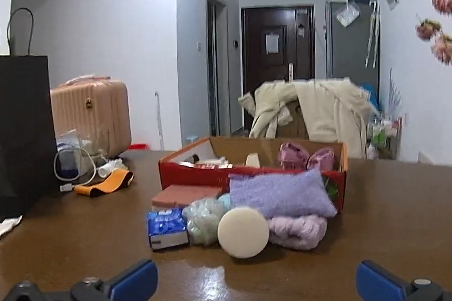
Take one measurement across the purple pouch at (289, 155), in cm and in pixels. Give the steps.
True size ≈ 6.8 cm
Opposite edges: (278, 155), (309, 156)
Apparent size = √((309 - 278)² + (156 - 155)²) = 31 px
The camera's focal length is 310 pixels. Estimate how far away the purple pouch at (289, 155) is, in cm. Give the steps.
Distance = focal length · true size / apparent size = 310 · 6.8 / 31 = 68.0 cm
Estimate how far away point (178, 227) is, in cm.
40.1
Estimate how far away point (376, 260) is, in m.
0.359
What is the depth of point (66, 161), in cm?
68.7
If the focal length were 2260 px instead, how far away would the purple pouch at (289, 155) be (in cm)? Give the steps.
Distance = focal length · true size / apparent size = 2260 · 6.8 / 31 = 495.7 cm
